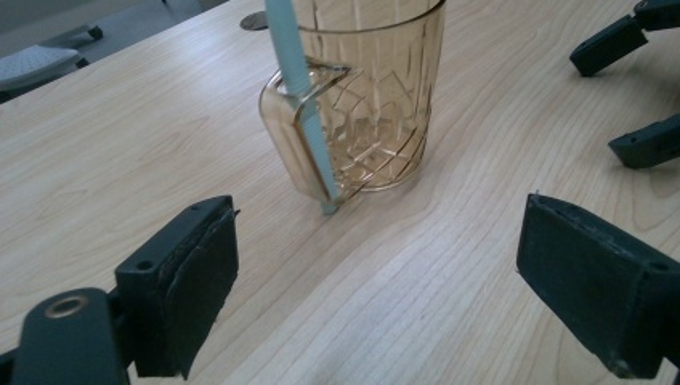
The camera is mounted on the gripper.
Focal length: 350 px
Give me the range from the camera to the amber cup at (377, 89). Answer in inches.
5.9 inches
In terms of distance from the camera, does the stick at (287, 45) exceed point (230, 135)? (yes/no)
no
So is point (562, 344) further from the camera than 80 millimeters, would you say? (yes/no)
yes
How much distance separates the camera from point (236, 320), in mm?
169 millimeters
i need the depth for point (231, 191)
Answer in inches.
8.8 inches
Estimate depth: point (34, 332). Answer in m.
0.055 meters
